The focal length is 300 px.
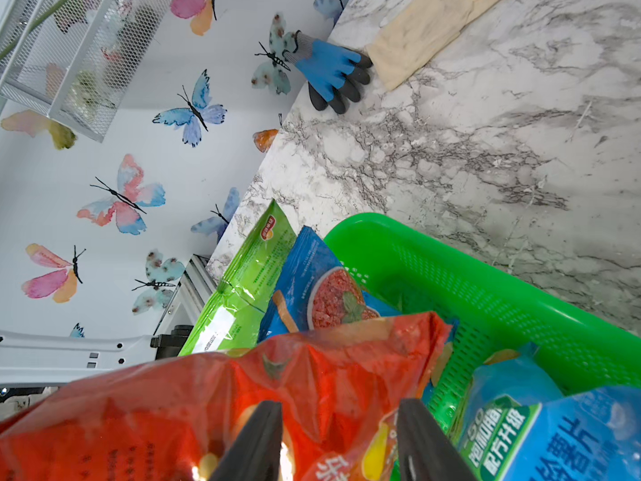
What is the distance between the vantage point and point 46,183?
1.760 ft

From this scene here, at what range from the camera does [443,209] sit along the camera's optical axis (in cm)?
38.0

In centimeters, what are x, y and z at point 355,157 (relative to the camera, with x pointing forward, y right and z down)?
(50.2, 5.9, -12.8)

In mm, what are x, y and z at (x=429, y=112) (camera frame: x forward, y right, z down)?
(436, 159, -172)

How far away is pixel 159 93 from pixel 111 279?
37.0 cm

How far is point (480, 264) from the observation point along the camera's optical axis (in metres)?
0.242

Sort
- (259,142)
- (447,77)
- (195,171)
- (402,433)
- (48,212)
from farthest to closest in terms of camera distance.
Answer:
(259,142) → (195,171) → (48,212) → (447,77) → (402,433)

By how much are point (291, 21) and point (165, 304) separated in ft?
2.194

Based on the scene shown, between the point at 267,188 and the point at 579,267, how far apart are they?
0.516m

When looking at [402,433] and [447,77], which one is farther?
[447,77]

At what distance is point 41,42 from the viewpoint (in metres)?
0.423

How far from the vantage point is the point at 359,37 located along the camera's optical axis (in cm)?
58.7

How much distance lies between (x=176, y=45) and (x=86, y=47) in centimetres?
23.0

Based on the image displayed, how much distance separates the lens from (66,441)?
0.295ft

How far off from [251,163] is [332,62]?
28.2 centimetres

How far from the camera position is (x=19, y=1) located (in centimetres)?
40.7

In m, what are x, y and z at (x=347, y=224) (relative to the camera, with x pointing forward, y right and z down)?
(0.346, 0.032, -0.017)

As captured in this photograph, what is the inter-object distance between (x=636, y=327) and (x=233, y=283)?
34.9 cm

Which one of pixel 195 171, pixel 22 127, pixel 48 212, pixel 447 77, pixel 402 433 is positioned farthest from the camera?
pixel 195 171

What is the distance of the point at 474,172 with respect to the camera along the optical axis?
0.368 metres

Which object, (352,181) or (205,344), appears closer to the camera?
(205,344)

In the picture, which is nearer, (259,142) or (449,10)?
(449,10)

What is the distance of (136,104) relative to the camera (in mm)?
569
